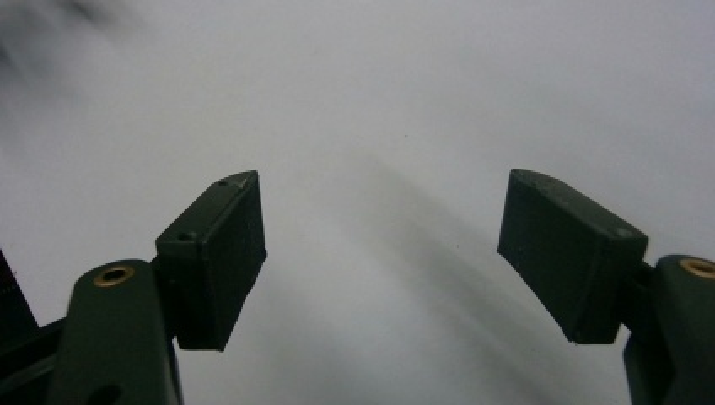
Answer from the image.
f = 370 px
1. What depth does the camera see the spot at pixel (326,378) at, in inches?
5.4 in
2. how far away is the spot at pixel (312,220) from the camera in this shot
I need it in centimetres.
16.8 cm
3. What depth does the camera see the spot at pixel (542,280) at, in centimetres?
8.8 cm
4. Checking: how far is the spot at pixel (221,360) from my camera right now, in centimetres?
15.2 cm
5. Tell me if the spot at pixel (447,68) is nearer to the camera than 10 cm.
nope
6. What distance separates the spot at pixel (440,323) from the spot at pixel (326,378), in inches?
1.9 in
